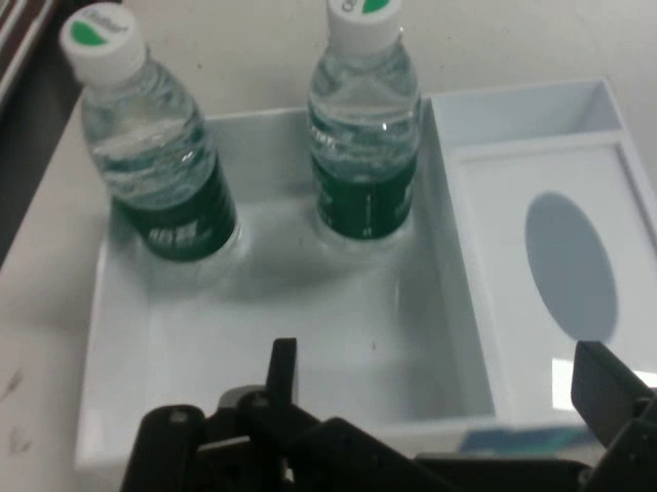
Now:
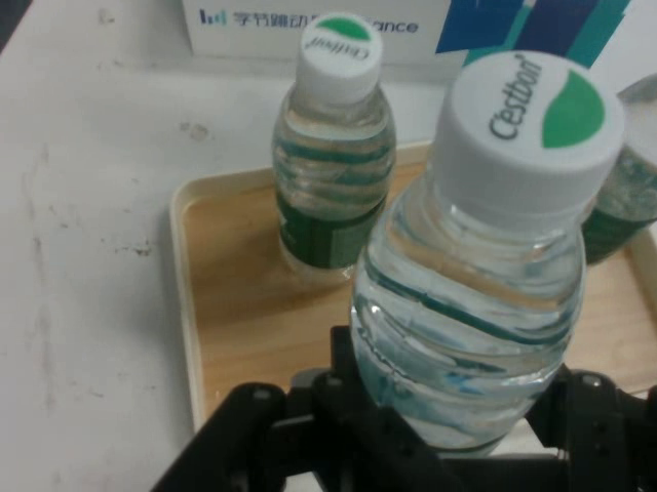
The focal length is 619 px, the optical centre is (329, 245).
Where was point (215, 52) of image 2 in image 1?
out of view
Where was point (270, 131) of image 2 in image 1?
out of view
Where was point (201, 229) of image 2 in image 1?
out of view
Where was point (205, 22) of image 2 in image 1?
out of view
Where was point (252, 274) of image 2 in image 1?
out of view
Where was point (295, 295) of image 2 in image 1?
out of view
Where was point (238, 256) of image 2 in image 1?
out of view
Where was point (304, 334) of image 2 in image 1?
out of view
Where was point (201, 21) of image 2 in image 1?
out of view
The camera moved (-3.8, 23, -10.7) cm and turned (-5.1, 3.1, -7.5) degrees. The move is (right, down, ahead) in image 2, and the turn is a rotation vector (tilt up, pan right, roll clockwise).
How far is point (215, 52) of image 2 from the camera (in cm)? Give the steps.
Same point in image 1: out of view, so can't triangulate
Depth ≈ 43.6 cm
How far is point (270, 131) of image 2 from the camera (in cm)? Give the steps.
Same point in image 1: out of view, so can't triangulate
Depth ≈ 41.9 cm
